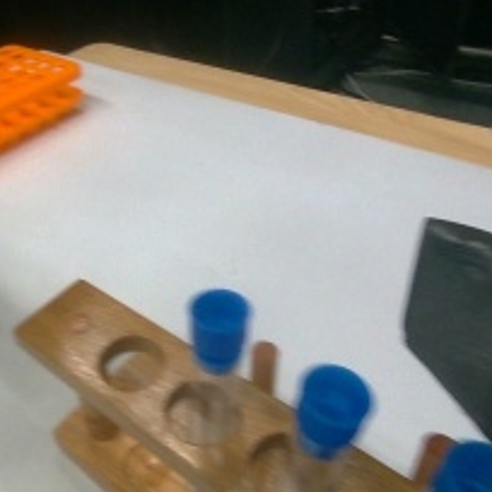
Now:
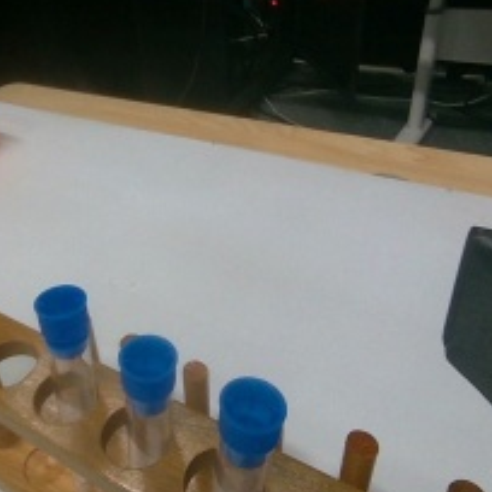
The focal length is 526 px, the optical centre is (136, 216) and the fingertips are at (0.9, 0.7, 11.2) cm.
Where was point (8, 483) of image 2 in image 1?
[106, 479]
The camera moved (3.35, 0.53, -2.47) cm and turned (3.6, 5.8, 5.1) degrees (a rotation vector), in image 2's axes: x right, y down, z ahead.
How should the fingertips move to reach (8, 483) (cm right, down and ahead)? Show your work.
Same point in image 1: (106, 479)
Lens distortion: small
Without the rotation = (106, 479) rotated by (-3.6, -5.8, -5.1) degrees = (76, 528)
Disparity in x = 76 - 8 = 68 px
Pixels from centre = 76 - 136 = -60 px
Depth = (focal length * move right - pixels from centre * move ahead) / disparity = (526 * 3.35 - (-60) * (-2.47)) / 68 = (1762.1 - 148.2) / 68 = 1613.9 / 68 = 23.7 cm
Right of the camera = (x - centre x) * depth / focal length = (8 - 136) * 23.7 / 526 = -5.8 cm
Down from the camera = (y - centre y) * depth / focal length = (483 - 216) * 23.7 / 526 = 12.0 cm
Offset = (right, down, depth) - fingertips = (-5.8, 12.0, 23.7) - (0.9, 0.7, 11.2) = (-6.7, 11.3, 12.5) cm
Would the fingertips close on that exact spot? no
